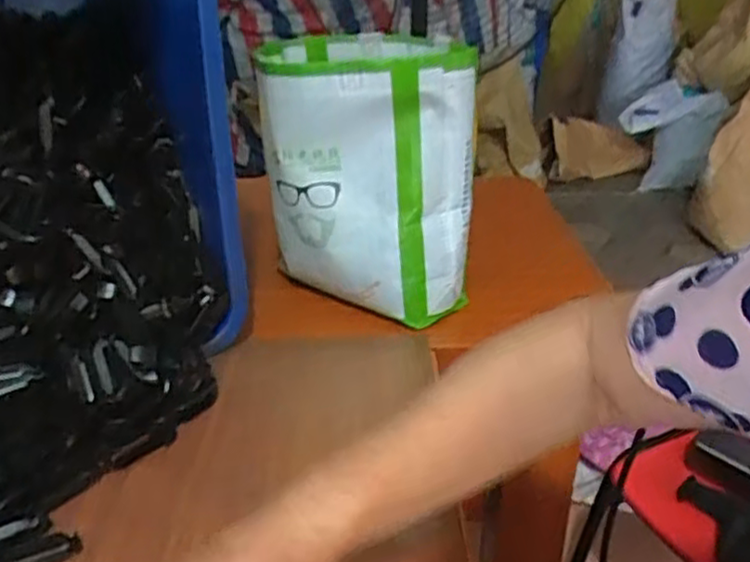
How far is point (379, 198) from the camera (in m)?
0.632
